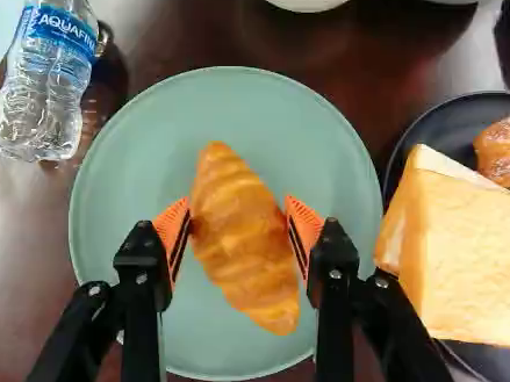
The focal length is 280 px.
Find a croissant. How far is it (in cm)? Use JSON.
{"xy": [243, 240], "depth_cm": 17.5}
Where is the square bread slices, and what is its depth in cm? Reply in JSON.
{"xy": [481, 267], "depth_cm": 18.3}
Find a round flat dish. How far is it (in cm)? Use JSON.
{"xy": [430, 127], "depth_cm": 25.9}
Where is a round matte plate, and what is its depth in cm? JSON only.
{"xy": [120, 161], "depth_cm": 24.8}
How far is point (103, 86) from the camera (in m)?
0.288
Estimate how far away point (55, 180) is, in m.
0.254
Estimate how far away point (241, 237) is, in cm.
17.6
